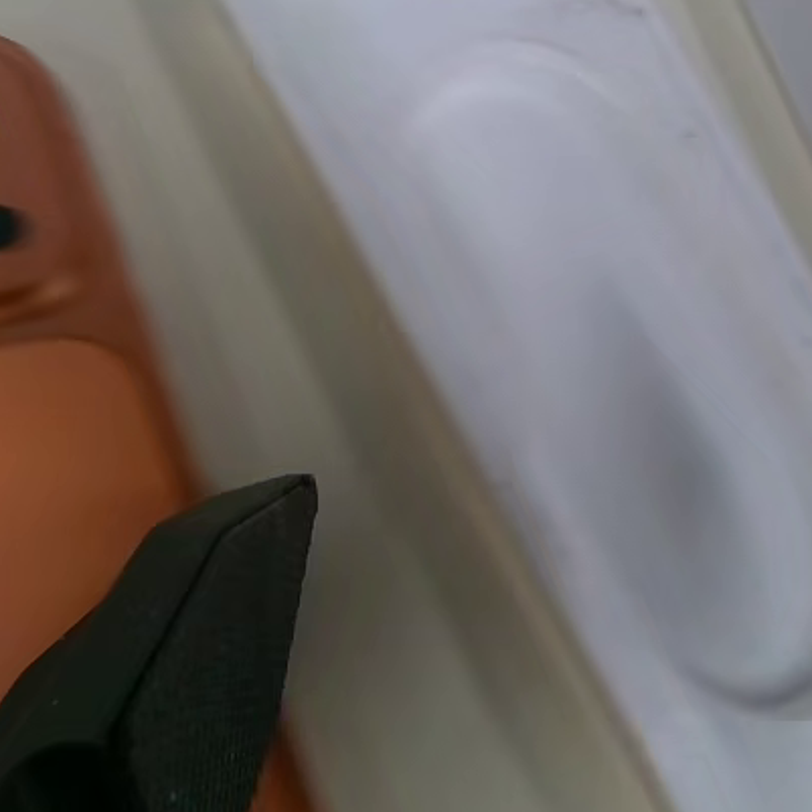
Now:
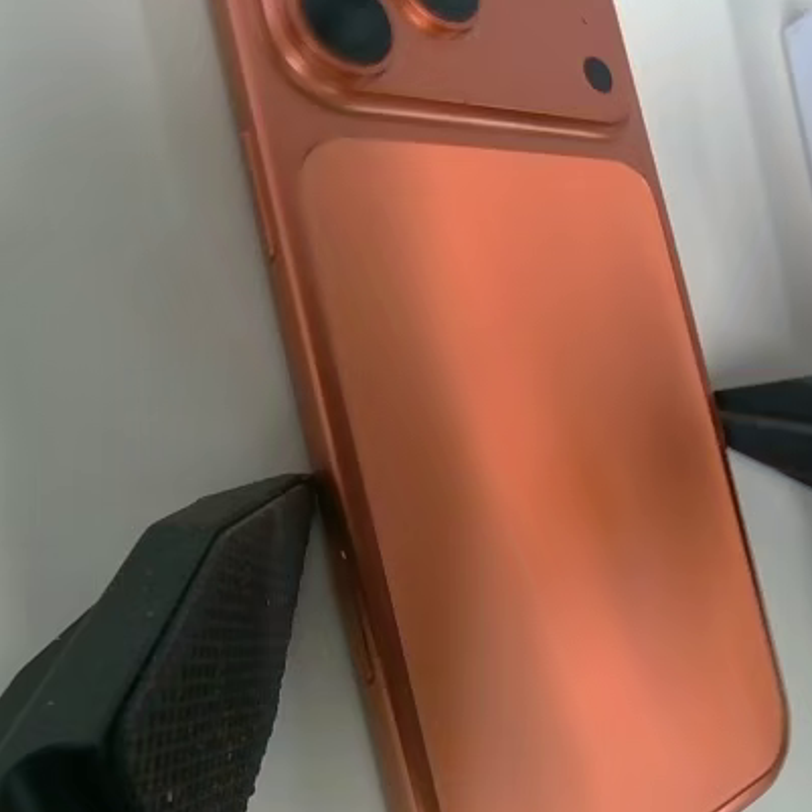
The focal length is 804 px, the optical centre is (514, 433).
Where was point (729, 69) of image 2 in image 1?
[493, 140]
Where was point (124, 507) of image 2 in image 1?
out of view
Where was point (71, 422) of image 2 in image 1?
out of view
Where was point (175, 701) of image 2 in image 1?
on the gripper
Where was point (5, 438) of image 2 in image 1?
out of view
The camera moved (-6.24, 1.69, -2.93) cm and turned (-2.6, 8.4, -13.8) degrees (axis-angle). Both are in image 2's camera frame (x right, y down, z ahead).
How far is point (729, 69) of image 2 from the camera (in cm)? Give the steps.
Same point in image 1: (493, 140)
Lens distortion: small
With the camera's turn undone = (493, 140) rotated by (2.6, -8.4, 13.8) degrees = (451, 85)
Shift in x = 451 - 729 = -278 px
Pixels from centre = 451 - 514 = -63 px
Depth = (focal length * move right - pixels from centre * move ahead) / shift = (804 * (-6.24) - (-63) * (-2.93)) / (-278) = (-5016.96 - 184.59) / (-278) = -5201.55 / (-278) = 18.7 cm
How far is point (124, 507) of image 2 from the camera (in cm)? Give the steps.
Same point in image 1: out of view, so can't triangulate
Depth ≈ 9.0 cm
